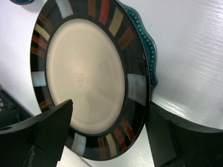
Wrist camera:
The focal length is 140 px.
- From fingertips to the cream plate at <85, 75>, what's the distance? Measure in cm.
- 5.9 centimeters
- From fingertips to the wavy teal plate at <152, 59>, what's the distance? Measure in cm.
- 6.5 centimeters
